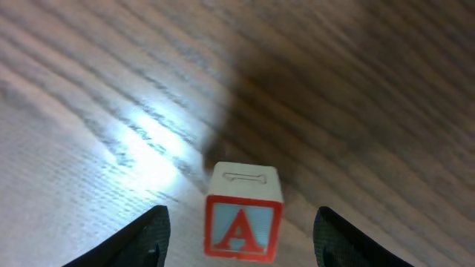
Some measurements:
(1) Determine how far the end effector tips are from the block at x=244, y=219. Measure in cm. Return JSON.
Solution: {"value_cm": 0.4}
